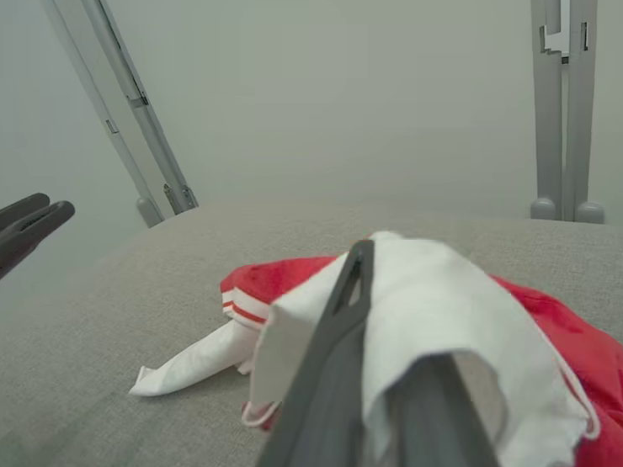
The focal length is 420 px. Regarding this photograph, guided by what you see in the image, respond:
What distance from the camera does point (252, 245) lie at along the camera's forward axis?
48.0 cm

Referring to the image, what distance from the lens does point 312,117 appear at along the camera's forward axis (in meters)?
0.847

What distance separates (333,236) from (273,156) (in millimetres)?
582

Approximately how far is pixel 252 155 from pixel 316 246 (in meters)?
0.642

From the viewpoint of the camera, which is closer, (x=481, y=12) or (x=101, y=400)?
(x=101, y=400)

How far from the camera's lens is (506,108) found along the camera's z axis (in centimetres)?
59.9

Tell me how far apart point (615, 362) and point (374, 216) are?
0.967 feet

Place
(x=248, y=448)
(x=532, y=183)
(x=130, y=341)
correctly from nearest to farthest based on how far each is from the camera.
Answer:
(x=248, y=448) → (x=130, y=341) → (x=532, y=183)

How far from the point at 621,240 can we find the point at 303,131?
2.195 ft

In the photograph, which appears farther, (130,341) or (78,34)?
(78,34)

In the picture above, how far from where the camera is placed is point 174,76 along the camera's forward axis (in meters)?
1.045

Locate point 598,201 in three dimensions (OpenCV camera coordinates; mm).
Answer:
(432, -47, 576)

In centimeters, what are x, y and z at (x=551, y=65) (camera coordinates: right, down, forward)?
(33.2, -23.4, 53.1)

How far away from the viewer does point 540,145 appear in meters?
0.595

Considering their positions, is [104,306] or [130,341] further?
[104,306]

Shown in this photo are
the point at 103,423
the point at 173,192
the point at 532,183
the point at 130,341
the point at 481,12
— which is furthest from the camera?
the point at 173,192

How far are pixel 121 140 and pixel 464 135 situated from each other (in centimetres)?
88.3

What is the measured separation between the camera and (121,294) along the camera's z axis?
473 mm

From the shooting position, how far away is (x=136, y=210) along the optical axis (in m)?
1.192

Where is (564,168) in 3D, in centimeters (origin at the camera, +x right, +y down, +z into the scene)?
(38.7, -9.9, 59.1)

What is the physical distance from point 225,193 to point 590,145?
896 millimetres

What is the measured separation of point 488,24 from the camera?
55.5 centimetres

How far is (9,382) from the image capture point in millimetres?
400
